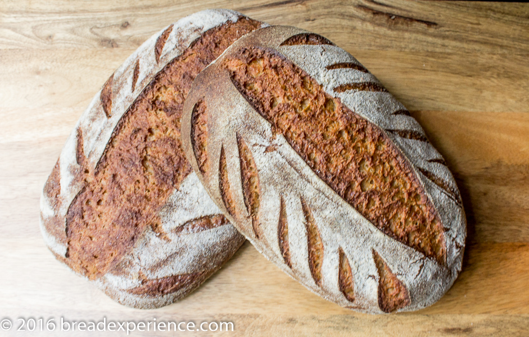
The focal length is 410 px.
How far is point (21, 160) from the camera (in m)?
0.408
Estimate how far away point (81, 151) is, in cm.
36.5
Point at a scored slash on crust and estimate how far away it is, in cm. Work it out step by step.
Position in the image: (250, 183)
Edge pixels: (238, 134), (258, 237)
Apparent size = √((258 − 238)² + (237 − 134)²) = 105 px
Actual size ≈ 8.4 cm
Depth = focal length × actual size ÷ apparent size = 410 × 8.4 ÷ 105 = 32.8 cm
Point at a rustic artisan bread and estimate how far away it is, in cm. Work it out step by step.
Position in the image: (141, 174)
Edge pixels: (117, 300), (177, 21)
Apparent size = √((177 − 117)² + (300 − 21)²) = 285 px
Actual size ≈ 25.0 cm
Depth = focal length × actual size ÷ apparent size = 410 × 25.0 ÷ 285 = 36.0 cm
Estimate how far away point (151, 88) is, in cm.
35.9
